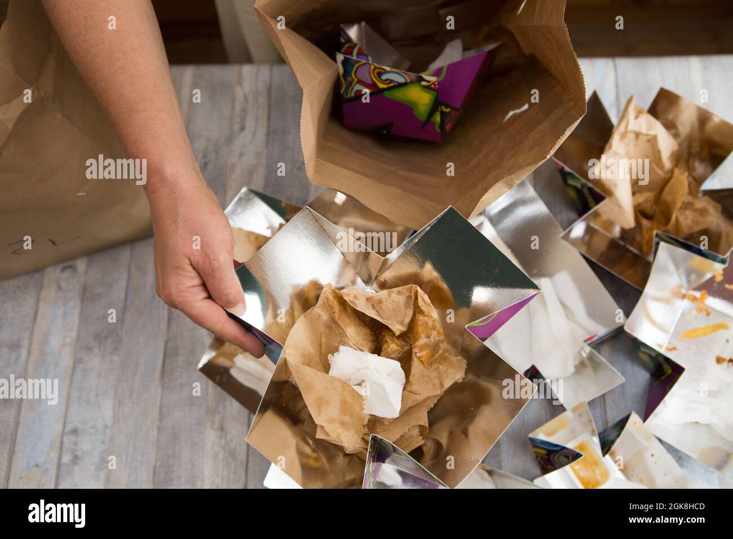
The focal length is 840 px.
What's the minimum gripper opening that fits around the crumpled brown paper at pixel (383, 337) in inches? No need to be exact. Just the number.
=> 6
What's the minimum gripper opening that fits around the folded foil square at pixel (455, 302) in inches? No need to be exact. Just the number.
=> 10
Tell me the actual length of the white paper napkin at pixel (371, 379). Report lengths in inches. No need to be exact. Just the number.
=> 3
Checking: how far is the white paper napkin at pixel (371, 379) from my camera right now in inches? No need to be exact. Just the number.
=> 28
